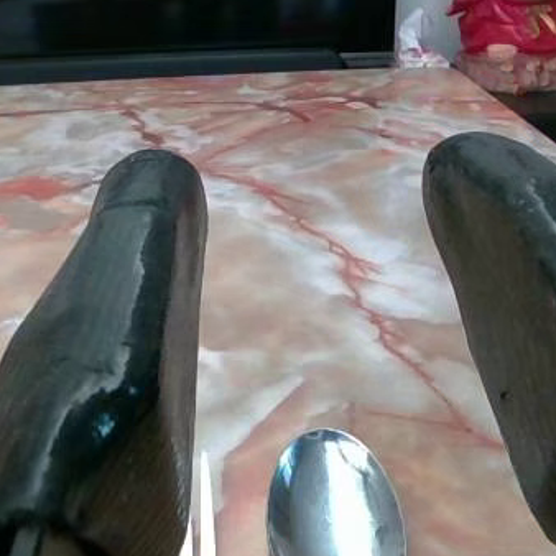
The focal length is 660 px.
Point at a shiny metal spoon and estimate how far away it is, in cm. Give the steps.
Position in the image: (333, 507)
Edge pixels: (267, 526), (395, 494)
Span in the image = sqrt((395 - 267)^2 + (526 - 494)^2) = 132 px
Physical span: about 4.1 cm
Distance = focal length * physical span / span in the image = 660 * 4.1 / 132 = 20.5 cm
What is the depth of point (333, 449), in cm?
21.0
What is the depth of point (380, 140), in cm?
57.2
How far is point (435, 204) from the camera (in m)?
0.103
